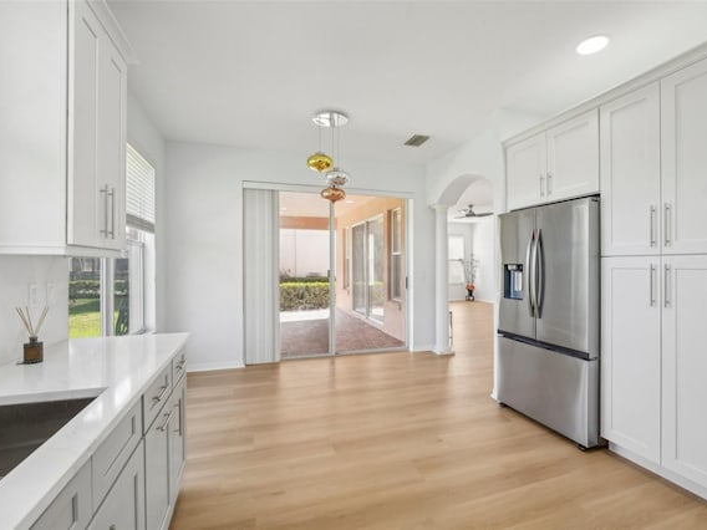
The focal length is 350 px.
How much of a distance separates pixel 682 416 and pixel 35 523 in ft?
9.58

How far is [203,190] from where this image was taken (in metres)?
4.61

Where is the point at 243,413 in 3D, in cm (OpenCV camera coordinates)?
(-100, 136, 329)

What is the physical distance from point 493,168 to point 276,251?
2993mm

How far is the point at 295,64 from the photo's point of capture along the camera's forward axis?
2737 mm

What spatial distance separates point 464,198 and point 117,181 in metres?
7.75

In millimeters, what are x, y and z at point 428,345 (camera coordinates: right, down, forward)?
(1194, 1265, 5546)

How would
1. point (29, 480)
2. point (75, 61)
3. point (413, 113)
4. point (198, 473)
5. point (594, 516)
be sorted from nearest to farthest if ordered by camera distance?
1. point (29, 480)
2. point (75, 61)
3. point (594, 516)
4. point (198, 473)
5. point (413, 113)

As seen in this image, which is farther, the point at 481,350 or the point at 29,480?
the point at 481,350

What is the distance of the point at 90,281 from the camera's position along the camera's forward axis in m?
2.66

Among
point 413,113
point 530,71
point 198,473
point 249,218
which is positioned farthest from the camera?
point 249,218

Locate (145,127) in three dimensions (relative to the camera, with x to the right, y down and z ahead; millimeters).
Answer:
(-2078, -1375, 3625)

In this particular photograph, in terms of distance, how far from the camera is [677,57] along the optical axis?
2.02 metres

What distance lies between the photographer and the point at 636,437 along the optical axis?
230cm

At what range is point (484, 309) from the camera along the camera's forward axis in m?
10.5

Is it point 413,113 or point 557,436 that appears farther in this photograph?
point 413,113

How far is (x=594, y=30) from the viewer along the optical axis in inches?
90.3

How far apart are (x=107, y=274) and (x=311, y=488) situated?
7.44 feet

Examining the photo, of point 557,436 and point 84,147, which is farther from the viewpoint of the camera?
point 557,436

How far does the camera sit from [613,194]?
2.44 m

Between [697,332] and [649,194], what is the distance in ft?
2.90

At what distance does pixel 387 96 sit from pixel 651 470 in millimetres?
3475

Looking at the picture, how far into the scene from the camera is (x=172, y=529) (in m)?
1.87
